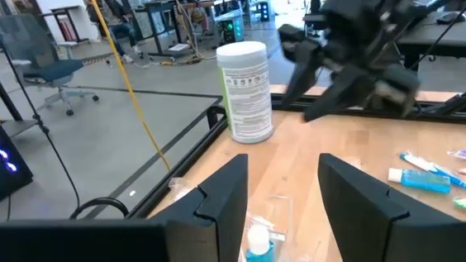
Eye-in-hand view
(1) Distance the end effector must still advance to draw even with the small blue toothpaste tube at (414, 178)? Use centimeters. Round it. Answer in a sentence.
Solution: The axial distance from the jaws to the small blue toothpaste tube at (414, 178) is 29 centimeters.
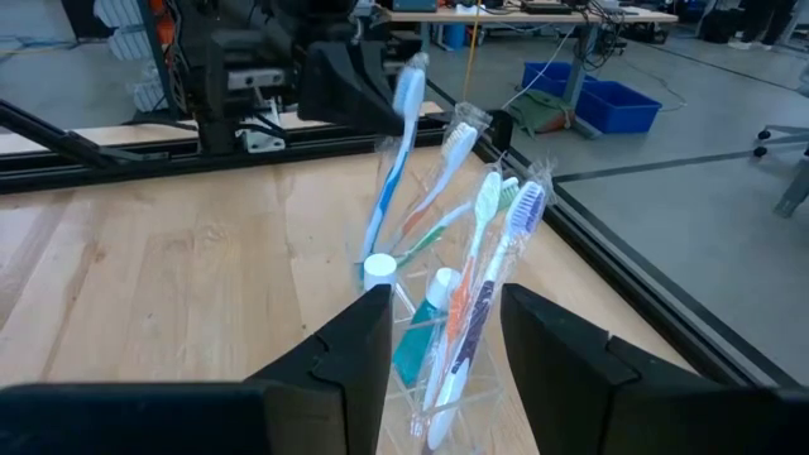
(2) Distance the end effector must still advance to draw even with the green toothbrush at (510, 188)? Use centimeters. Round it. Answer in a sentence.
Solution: The axial distance from the jaws to the green toothbrush at (510, 188) is 16 centimeters.
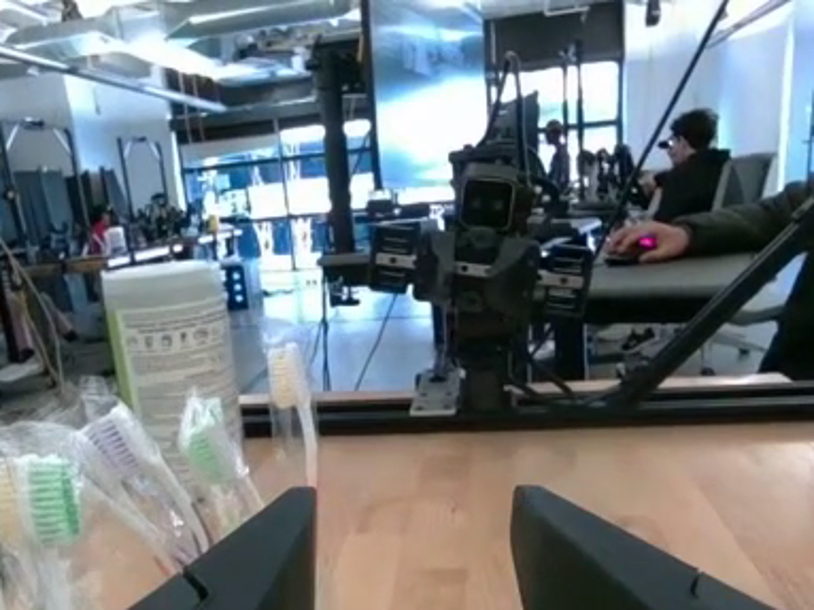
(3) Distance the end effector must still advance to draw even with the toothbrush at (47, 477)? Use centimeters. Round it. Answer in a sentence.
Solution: The axial distance from the jaws to the toothbrush at (47, 477) is 9 centimeters.
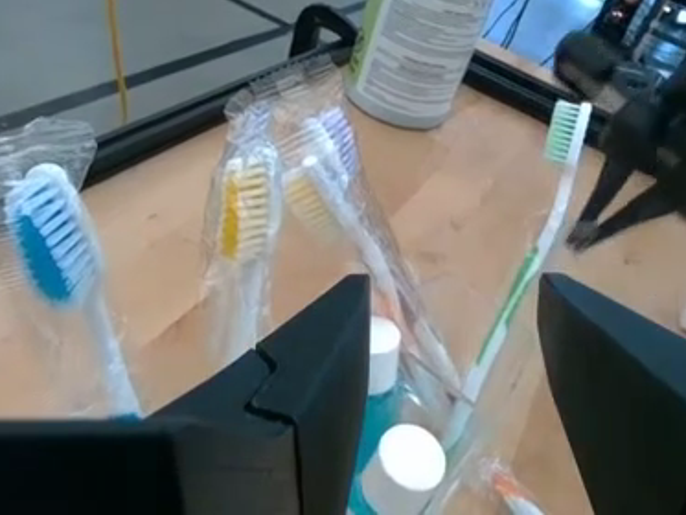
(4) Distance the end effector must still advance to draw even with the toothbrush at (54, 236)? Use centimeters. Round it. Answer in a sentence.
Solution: The axial distance from the jaws to the toothbrush at (54, 236) is 2 centimeters.
